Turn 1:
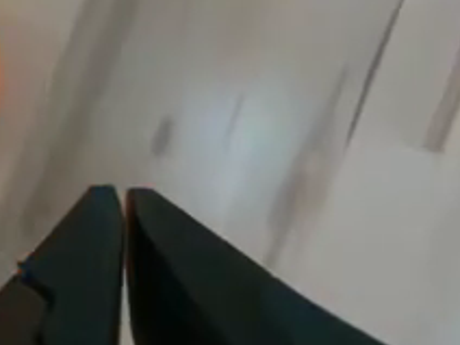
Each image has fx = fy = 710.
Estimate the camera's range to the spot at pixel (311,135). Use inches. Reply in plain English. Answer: The distance from the camera to the spot at pixel (311,135) is 14.1 inches.
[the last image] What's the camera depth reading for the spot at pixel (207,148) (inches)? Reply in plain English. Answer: The distance from the camera to the spot at pixel (207,148) is 13.6 inches.
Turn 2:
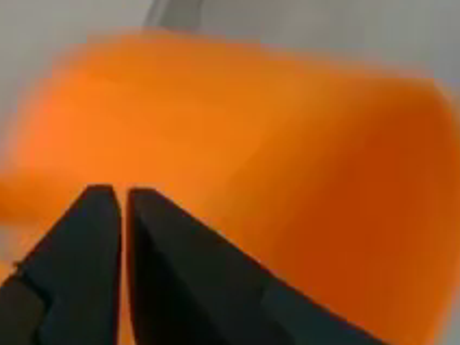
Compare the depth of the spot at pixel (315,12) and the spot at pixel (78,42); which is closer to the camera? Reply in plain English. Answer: Comparing the spot at pixel (315,12) with the spot at pixel (78,42), the nearer to the camera is the spot at pixel (78,42).
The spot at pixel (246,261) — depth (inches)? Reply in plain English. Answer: The picture puts the spot at pixel (246,261) at a depth of 3.2 inches.
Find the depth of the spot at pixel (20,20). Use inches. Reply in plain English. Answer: The spot at pixel (20,20) sits 7.8 inches from the camera.
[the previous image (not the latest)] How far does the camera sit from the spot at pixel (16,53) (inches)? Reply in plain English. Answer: The spot at pixel (16,53) is at a depth of 11.1 inches.
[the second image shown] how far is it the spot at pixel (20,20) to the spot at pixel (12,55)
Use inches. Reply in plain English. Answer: The actual distance between the spot at pixel (20,20) and the spot at pixel (12,55) is close to 0.4 inches.
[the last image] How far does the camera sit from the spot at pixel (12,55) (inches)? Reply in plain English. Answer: Seen from the camera, the spot at pixel (12,55) lies at a depth of 7.8 inches.
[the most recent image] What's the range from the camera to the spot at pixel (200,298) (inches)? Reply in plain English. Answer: The picture puts the spot at pixel (200,298) at a depth of 2.8 inches.
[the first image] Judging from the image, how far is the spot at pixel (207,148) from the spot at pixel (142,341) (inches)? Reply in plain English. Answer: From the spot at pixel (207,148) to the spot at pixel (142,341) it is 10.1 inches.
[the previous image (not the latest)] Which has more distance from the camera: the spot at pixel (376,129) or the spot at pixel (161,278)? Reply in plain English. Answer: Checking the spot at pixel (161,278) against the spot at pixel (376,129), the farther from the camera turns out to be the spot at pixel (376,129).
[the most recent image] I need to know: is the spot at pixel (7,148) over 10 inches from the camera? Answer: No
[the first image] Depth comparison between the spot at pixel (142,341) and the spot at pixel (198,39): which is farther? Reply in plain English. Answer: Ranking the spot at pixel (142,341) and the spot at pixel (198,39) by depth, the farther comes out as the spot at pixel (198,39).
